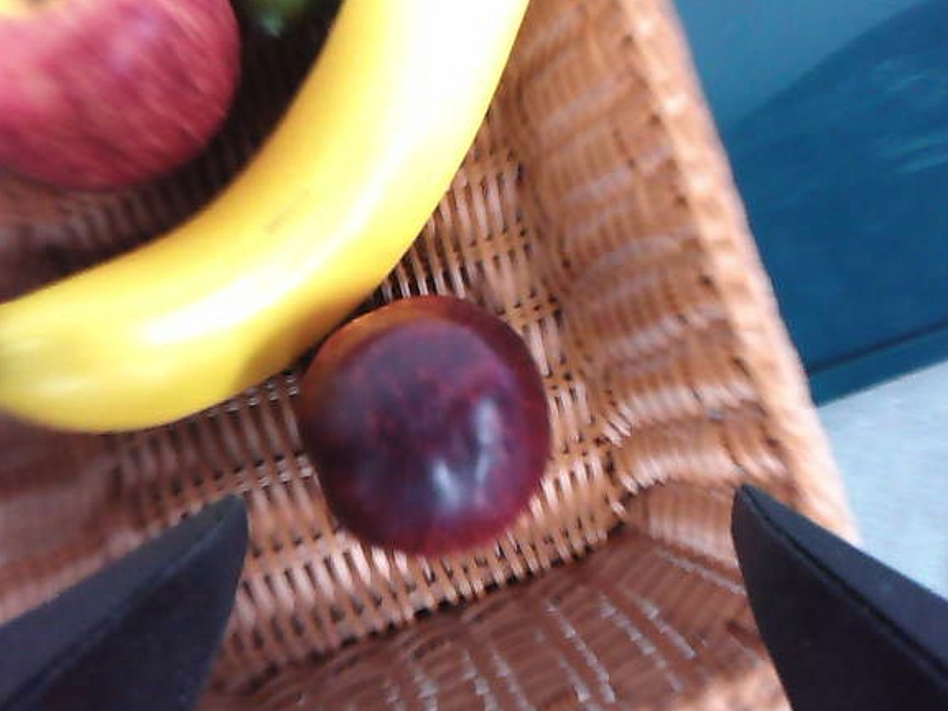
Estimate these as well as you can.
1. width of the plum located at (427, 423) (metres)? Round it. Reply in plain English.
The real-world width of the plum located at (427, 423) is close to 0.05 metres.
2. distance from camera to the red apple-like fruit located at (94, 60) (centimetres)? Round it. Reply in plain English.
Measured from the camera, the red apple-like fruit located at (94, 60) is 15 centimetres away.
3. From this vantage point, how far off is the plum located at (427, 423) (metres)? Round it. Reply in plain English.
From where the picture was taken, the plum located at (427, 423) is about 0.15 metres away.
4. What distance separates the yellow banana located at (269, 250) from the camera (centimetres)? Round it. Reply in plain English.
The yellow banana located at (269, 250) sits 17 centimetres from the camera.
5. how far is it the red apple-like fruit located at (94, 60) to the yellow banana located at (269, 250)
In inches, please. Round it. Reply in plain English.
The distance from the red apple-like fruit located at (94, 60) to the yellow banana located at (269, 250) is 2 inches.
